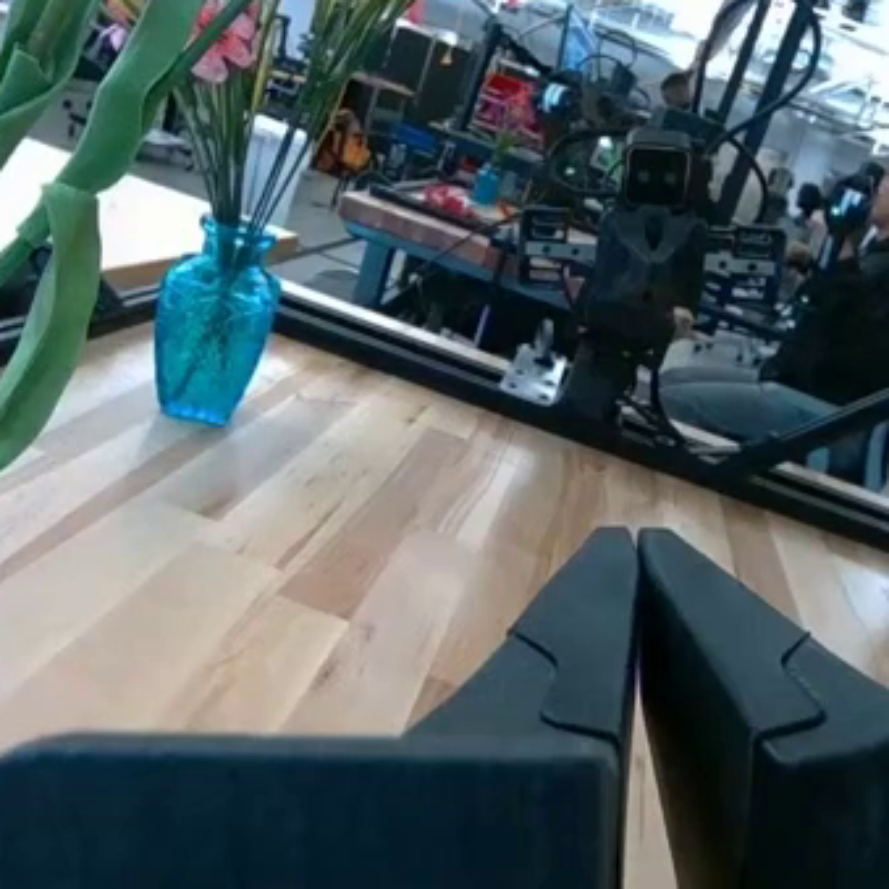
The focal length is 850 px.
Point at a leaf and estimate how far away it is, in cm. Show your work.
Location: (38, 376)
Opposite edges: (11, 461), (85, 193)
Apparent span = sqrt((85 - 11)^2 + (461 - 193)^2) = 278 px
Real span: about 7.6 cm
Depth = focal length * real span / apparent span = 850 * 7.6 / 278 = 23.2 cm
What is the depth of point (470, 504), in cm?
57.1
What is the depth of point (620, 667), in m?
0.069
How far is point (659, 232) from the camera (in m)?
0.589
